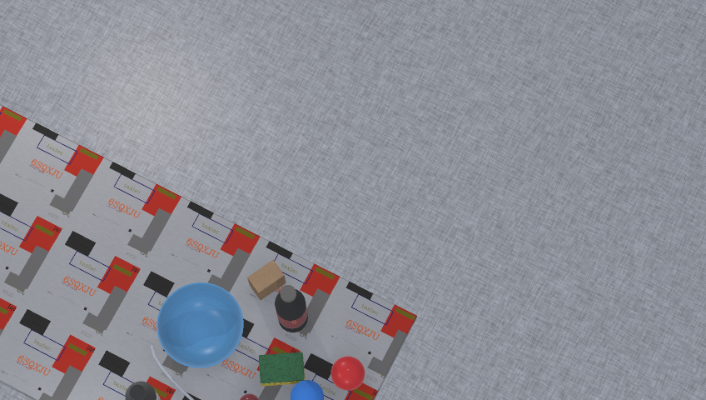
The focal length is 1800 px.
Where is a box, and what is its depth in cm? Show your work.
Pixel: (266, 280)
Opposite edges: (252, 289), (280, 270)
Span in the image = √((280 - 252)² + (289 - 270)²) = 34 px
Actual span ≈ 6.6 cm
Depth = focal length · actual span / span in the image = 1800 · 6.6 / 34 = 349.4 cm
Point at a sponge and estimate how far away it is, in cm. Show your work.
Pixel: (281, 368)
Opposite edges: (260, 370), (303, 367)
Span in the image = √((303 - 260)² + (370 - 367)²) = 43 px
Actual span ≈ 8.6 cm
Depth = focal length · actual span / span in the image = 1800 · 8.6 / 43 = 360.0 cm
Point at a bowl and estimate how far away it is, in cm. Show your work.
Pixel: (200, 325)
Opposite edges: (169, 355), (230, 294)
Span in the image = √((230 - 169)² + (355 - 294)²) = 86 px
Actual span ≈ 17.1 cm
Depth = focal length · actual span / span in the image = 1800 · 17.1 / 86 = 357.9 cm
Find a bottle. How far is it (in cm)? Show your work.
Pixel: (291, 309)
Opposite edges: (277, 311), (305, 305)
Span in the image = √((305 - 277)² + (311 - 305)²) = 29 px
Actual span ≈ 5.6 cm
Depth = focal length · actual span / span in the image = 1800 · 5.6 / 29 = 347.6 cm
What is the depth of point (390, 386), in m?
4.54
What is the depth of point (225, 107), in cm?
474.5
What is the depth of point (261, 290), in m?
3.57
